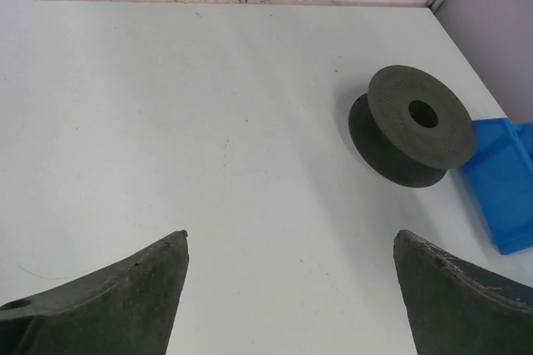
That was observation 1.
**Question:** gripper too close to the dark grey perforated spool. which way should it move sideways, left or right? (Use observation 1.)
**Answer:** left

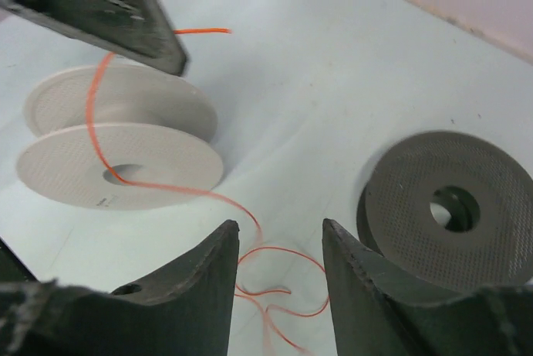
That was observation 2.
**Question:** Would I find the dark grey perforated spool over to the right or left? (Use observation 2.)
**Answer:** right

